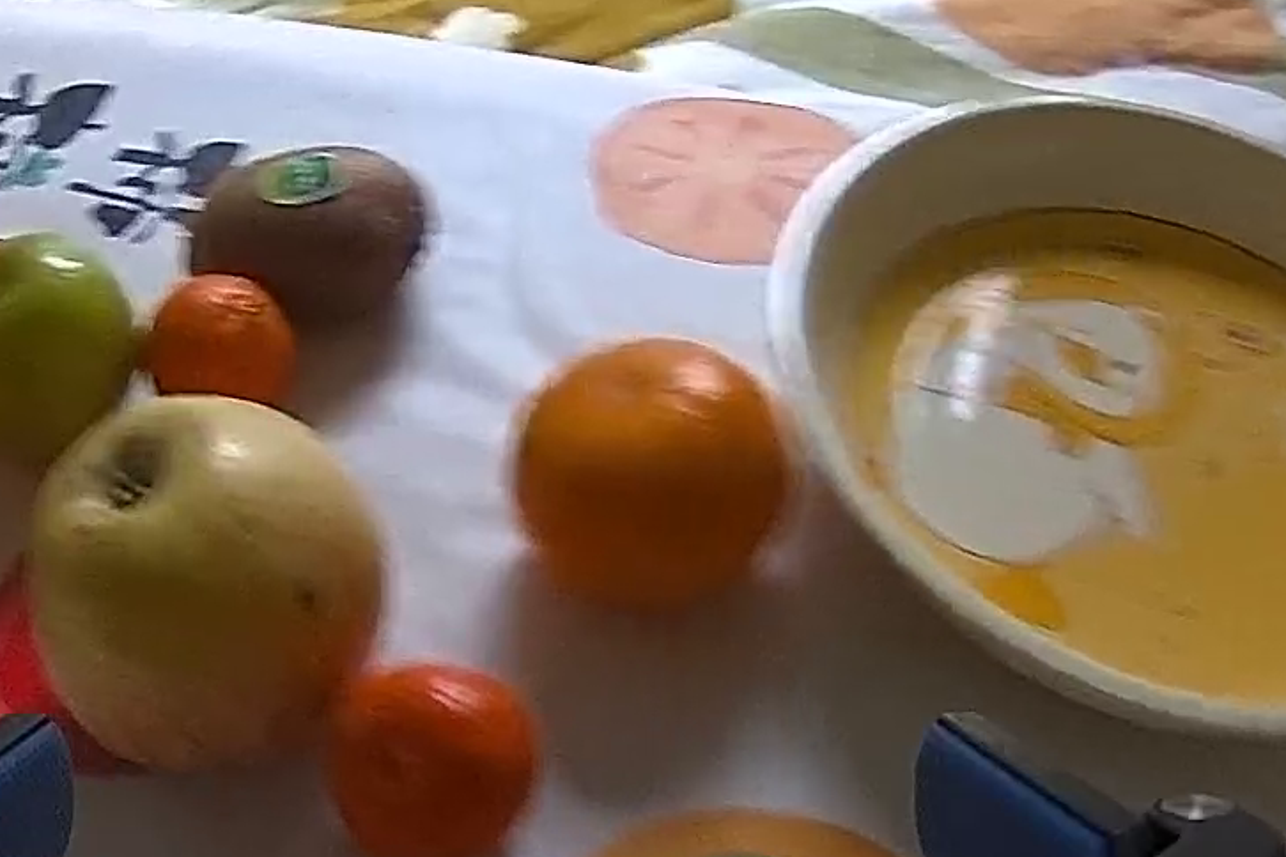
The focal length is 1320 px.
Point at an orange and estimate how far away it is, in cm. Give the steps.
Position in the image: (647, 455)
Endpoints: (517, 511), (781, 436)
Span in pixels = sqrt((781 - 517)**2 + (511 - 436)**2) = 274 px
Actual span ~ 5.4 cm
Depth = focal length * actual span / span in pixels = 1320 * 5.4 / 274 = 26.0 cm
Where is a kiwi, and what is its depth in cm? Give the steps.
Position in the image: (312, 223)
Endpoints: (221, 179), (405, 272)
Span in pixels = sqrt((405 - 221)**2 + (272 - 179)**2) = 206 px
Actual span ~ 5.4 cm
Depth = focal length * actual span / span in pixels = 1320 * 5.4 / 206 = 34.6 cm
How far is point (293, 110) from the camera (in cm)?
41.1
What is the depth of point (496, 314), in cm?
33.9
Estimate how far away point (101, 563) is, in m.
0.23
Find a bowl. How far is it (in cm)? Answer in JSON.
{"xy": [953, 169], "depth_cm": 33.2}
